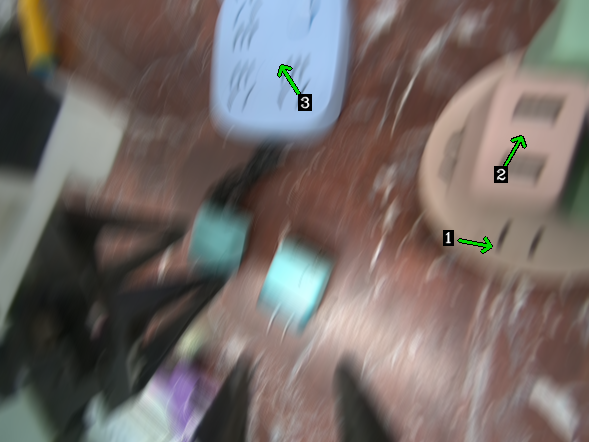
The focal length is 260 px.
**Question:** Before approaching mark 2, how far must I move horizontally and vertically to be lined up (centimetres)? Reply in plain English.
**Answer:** The end effector points straight at mark 2 after shifting 8.0 centimeters to the right and 7.2 centimeters up.

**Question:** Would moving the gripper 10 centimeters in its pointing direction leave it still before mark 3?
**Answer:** Yes

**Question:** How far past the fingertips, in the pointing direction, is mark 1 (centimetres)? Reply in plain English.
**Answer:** Along where the gripper points, the separation between its tips and mark 1 is 4.9 centimeters.

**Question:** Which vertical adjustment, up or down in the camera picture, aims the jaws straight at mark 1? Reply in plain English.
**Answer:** To aim directly at mark 1, the end effector must shift, in its own camera frame, up.

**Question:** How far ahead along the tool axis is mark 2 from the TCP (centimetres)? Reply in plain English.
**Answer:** The fingertips would draw even with mark 2 after a forward move of 2.8 centimeters.

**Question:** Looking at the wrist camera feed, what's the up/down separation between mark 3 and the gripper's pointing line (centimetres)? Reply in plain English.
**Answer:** The gripper's vertical error to mark 3, expressed in its own frame, is 9.7 centimeters up.

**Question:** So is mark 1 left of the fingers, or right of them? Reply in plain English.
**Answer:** With the gripper as reference, mark 1 sits to the right.

